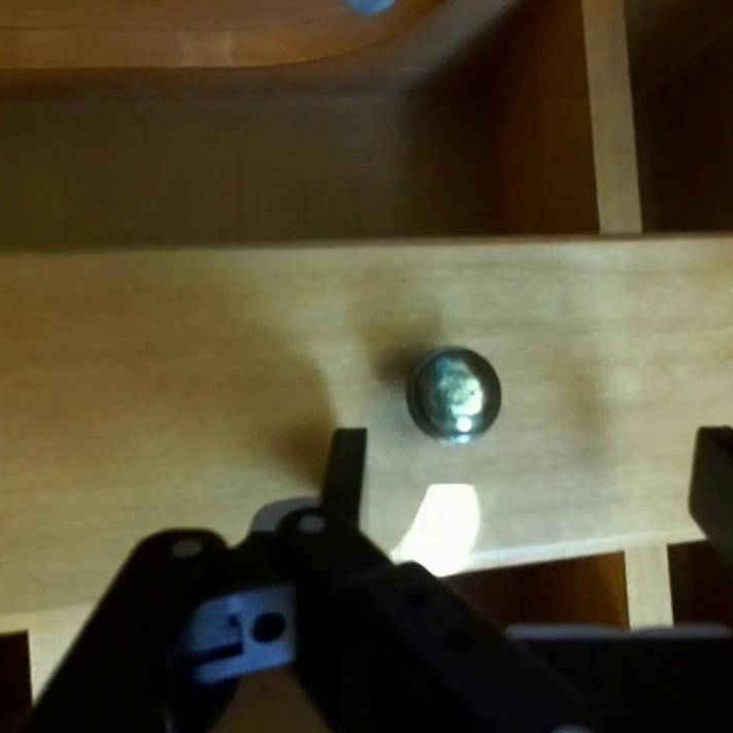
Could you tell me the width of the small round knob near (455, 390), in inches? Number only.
0.8
